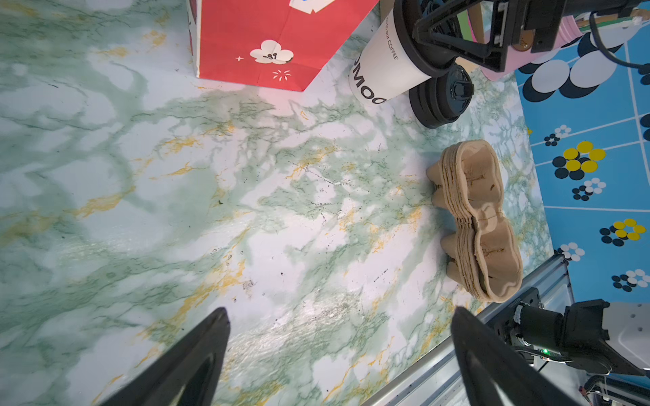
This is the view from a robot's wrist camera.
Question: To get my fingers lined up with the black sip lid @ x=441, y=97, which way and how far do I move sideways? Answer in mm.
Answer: right: 158 millimetres

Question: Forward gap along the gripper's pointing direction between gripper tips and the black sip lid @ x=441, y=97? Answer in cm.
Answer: about 29.9 centimetres

